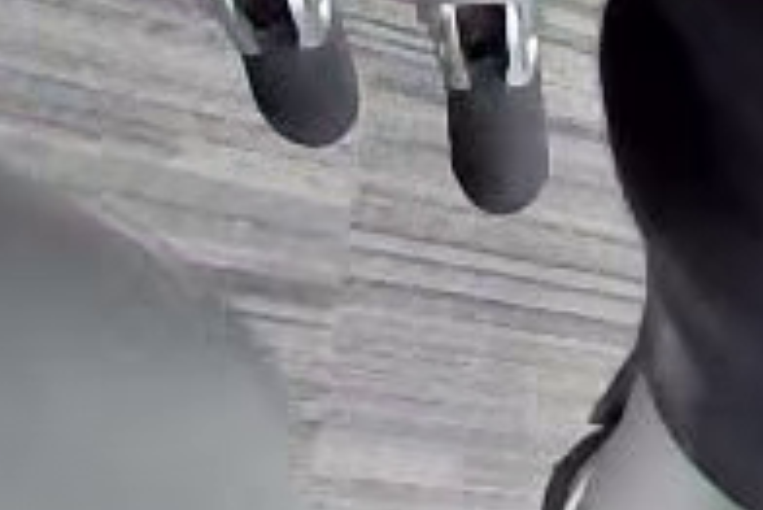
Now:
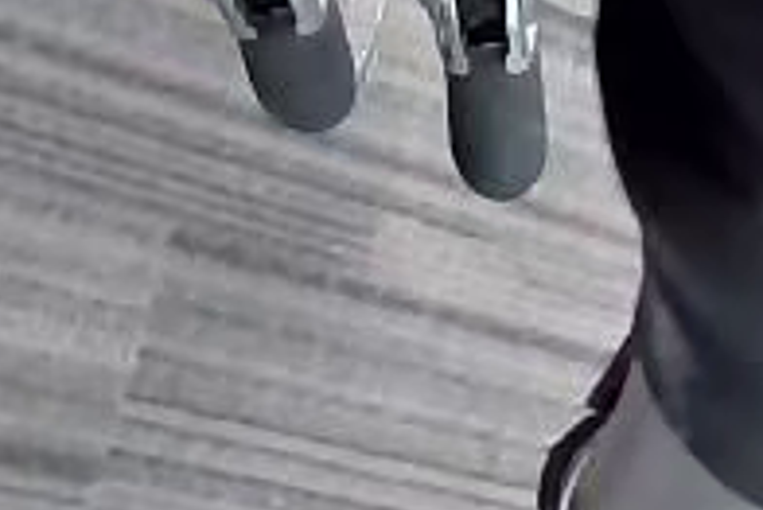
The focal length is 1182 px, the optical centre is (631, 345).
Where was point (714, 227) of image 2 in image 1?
on the gripper
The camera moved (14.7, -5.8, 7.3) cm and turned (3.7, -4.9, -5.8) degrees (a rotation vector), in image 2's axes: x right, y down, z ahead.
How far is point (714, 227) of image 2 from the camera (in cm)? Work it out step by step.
In image 1: it moves with the camera, so can't triangulate
Estimated depth ≈ 8.1 cm
